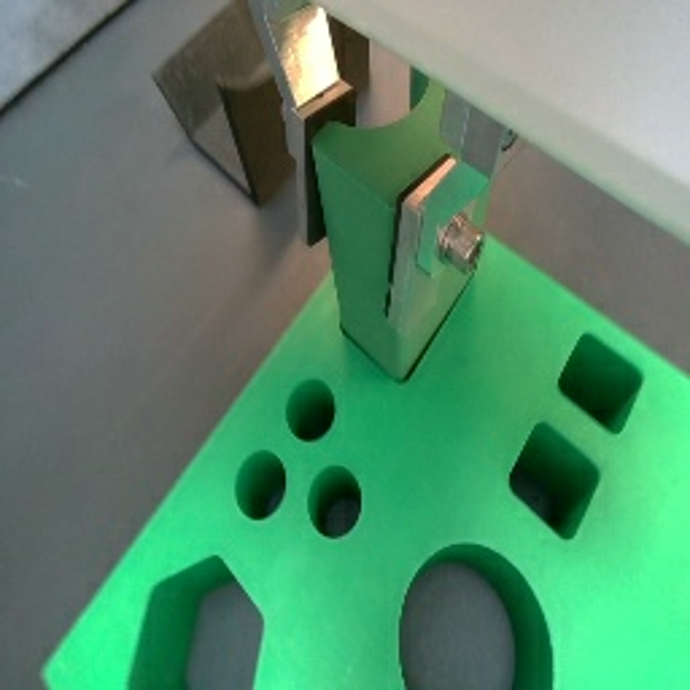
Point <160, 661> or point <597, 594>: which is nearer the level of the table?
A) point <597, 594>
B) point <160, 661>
B)
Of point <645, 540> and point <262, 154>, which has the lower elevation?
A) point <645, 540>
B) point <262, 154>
B)
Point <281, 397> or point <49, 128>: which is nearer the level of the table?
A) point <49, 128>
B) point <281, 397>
A)
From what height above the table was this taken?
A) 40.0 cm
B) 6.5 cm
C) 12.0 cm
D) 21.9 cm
D)
